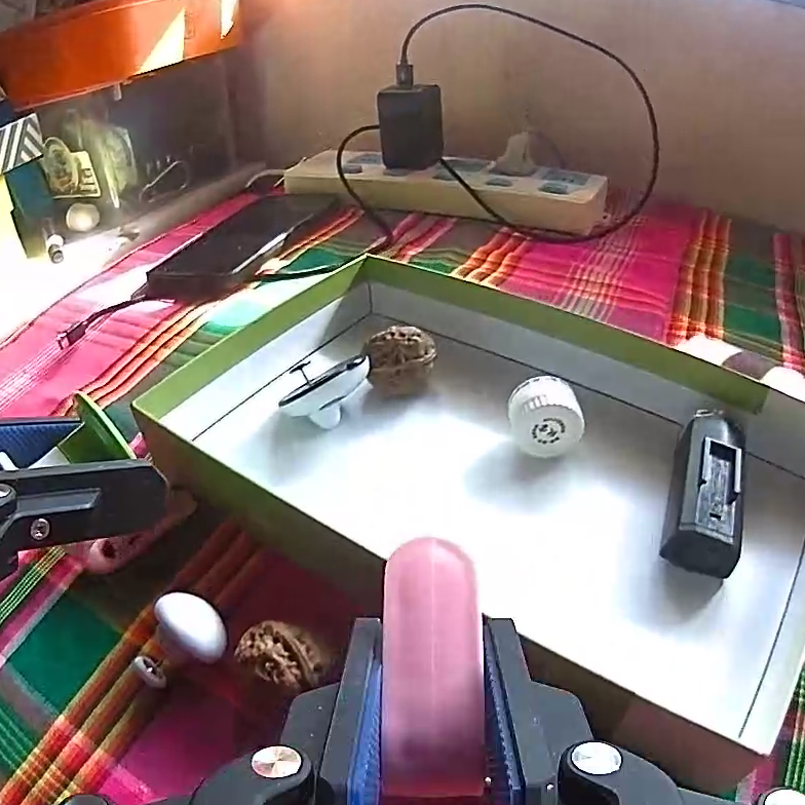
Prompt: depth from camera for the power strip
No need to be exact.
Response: approx. 0.40 m

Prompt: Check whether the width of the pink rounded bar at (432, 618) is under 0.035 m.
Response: yep

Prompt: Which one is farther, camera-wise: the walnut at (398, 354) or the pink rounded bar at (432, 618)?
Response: the walnut

